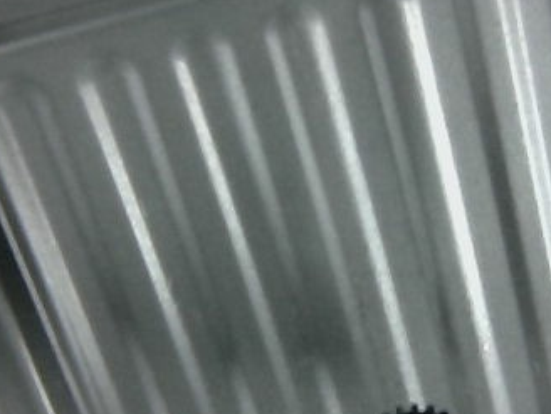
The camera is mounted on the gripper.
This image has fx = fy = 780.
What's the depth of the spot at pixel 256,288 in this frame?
18.3 centimeters
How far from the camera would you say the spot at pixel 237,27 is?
16.5 centimeters
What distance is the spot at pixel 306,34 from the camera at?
16.5 centimeters
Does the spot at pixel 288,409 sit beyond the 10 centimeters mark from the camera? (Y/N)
Y
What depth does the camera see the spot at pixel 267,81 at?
16.8 centimeters
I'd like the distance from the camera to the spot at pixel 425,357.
18.6 centimeters
